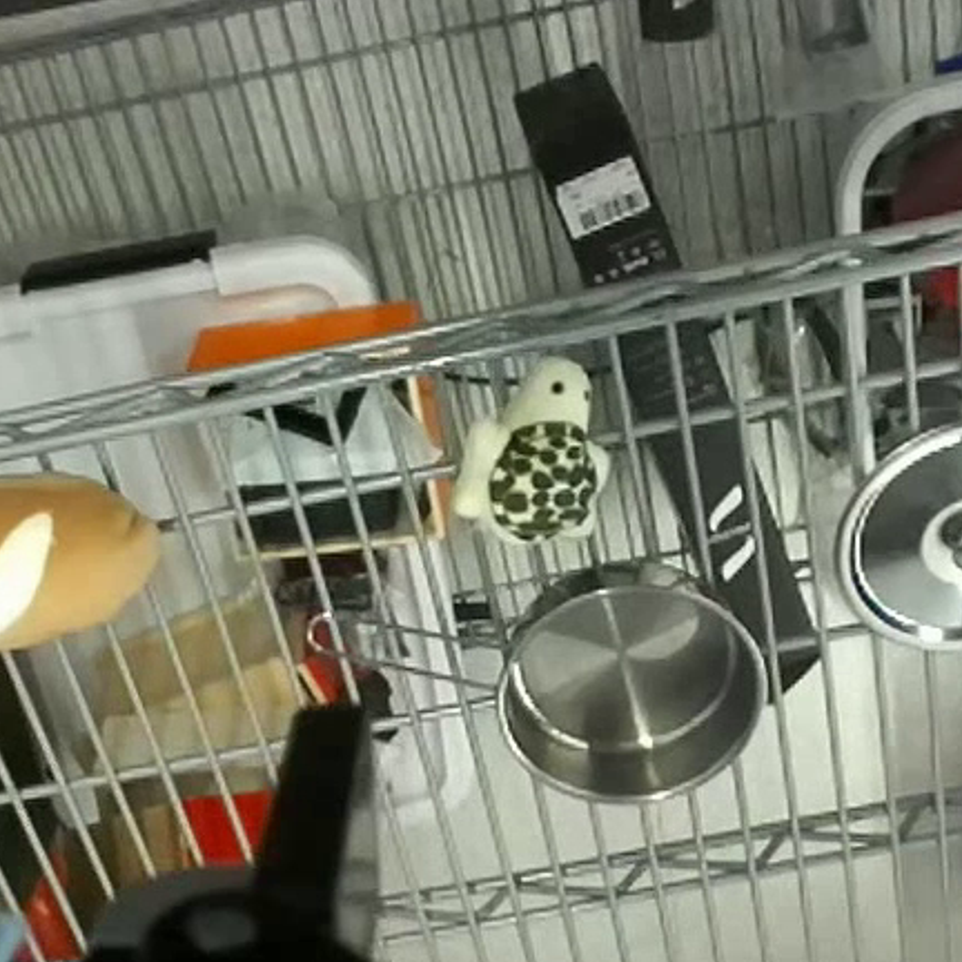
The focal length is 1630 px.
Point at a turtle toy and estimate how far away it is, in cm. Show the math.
Position in the image: (535, 466)
Endpoints: (515, 542), (561, 359)
Size in the image = √((561 - 515)² + (542 - 359)²) = 189 px
Physical size ≈ 6.4 cm
Distance = focal length × physical size / size in the image = 1630 × 6.4 / 189 = 55.2 cm
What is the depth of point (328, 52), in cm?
112.3
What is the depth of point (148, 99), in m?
1.126
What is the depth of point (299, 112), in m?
1.145
